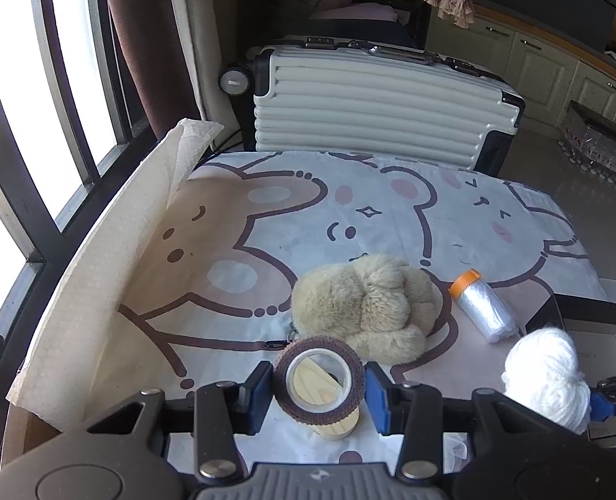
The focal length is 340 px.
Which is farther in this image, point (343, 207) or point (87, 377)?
point (343, 207)

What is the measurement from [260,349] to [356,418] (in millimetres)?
124

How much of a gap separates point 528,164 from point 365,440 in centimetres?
119.2

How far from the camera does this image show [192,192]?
0.535 meters

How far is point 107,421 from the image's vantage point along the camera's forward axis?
0.229ft

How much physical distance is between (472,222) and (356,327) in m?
0.311

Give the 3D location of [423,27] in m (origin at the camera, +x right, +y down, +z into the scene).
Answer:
(0.437, -0.892, 1.071)

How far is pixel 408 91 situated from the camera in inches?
20.09

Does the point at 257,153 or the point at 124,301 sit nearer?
the point at 124,301

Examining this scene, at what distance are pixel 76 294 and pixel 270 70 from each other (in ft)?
1.445

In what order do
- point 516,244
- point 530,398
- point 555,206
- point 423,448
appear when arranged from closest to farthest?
point 423,448 < point 530,398 < point 516,244 < point 555,206

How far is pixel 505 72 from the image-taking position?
1.130 metres

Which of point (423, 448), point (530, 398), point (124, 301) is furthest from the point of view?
point (124, 301)

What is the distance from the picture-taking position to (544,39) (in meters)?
0.963

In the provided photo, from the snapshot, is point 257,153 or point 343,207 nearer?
point 343,207

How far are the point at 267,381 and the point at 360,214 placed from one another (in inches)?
15.48

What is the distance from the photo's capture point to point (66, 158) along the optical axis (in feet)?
1.374

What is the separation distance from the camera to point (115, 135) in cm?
54.4

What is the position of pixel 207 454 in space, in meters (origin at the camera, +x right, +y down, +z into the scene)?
(-0.022, 0.043, 0.061)

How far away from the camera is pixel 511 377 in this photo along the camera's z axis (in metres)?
0.145

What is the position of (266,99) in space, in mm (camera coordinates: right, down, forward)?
(-72, -260, 542)

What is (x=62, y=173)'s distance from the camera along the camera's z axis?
416 millimetres

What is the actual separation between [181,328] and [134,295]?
0.093 metres
